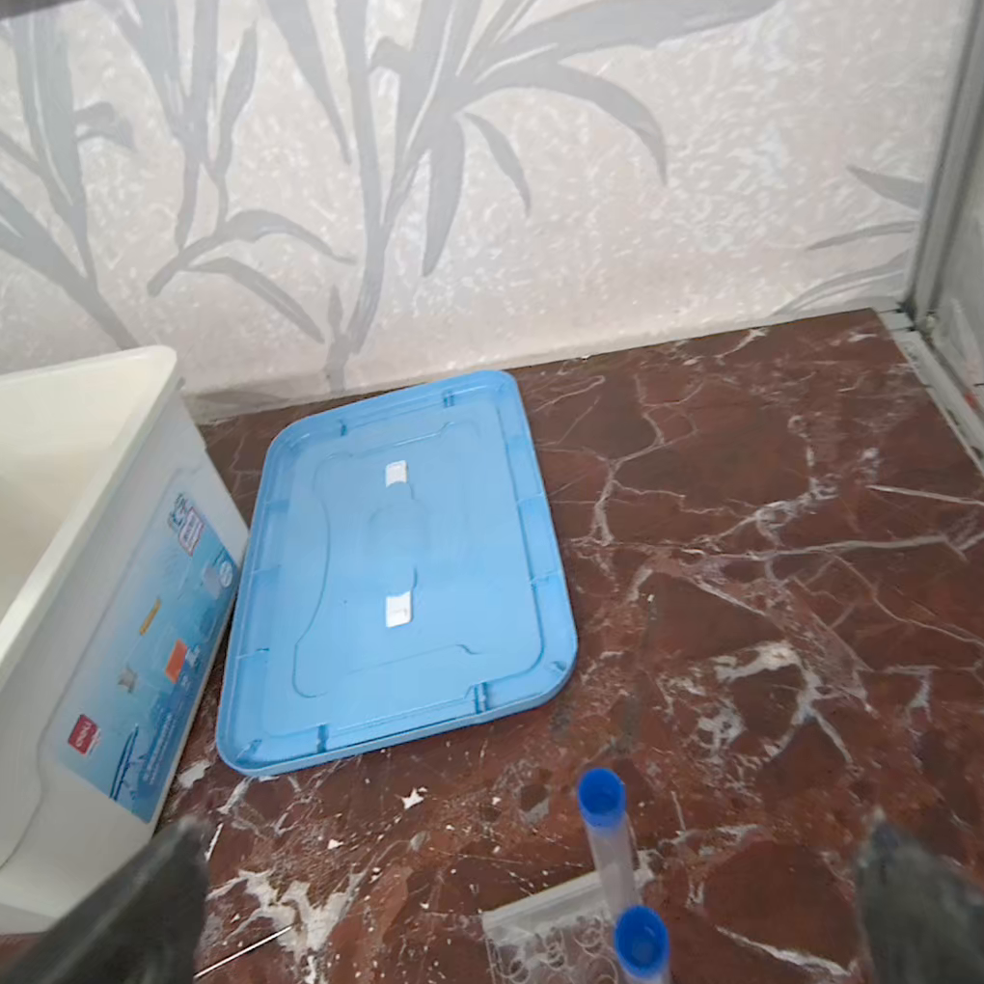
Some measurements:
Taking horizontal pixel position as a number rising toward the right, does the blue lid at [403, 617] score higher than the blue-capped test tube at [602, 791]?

no

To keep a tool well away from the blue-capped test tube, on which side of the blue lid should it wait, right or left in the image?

left

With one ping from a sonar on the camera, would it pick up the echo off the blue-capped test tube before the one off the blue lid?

yes

